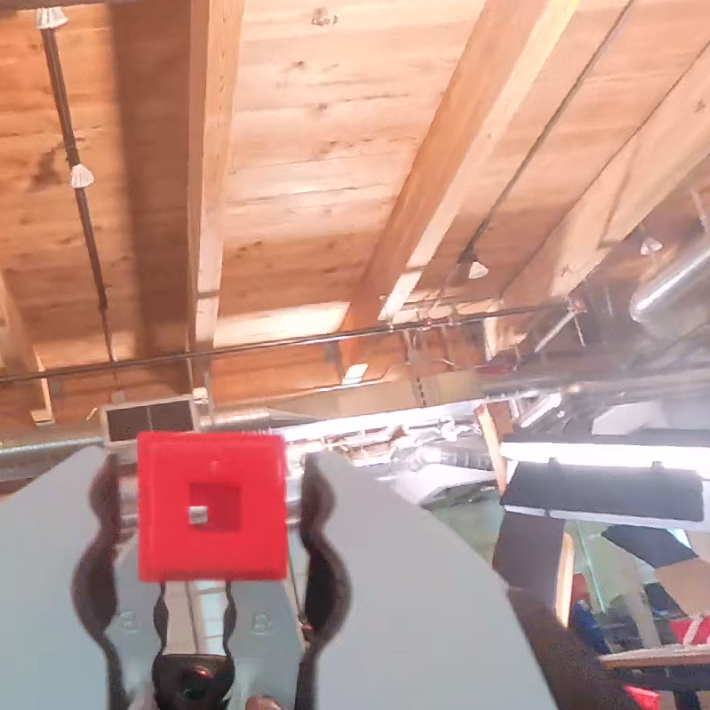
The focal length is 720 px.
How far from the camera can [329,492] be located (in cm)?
11.2

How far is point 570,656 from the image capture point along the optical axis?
85 millimetres

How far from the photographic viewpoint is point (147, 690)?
205mm

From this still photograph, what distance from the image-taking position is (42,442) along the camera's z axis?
4550 mm

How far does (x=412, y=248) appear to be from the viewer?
4.35 meters

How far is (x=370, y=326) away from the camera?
16.778 ft

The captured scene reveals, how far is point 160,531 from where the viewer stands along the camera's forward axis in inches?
4.42

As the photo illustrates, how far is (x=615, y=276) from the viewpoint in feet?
18.44

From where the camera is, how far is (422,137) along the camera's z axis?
13.442 feet
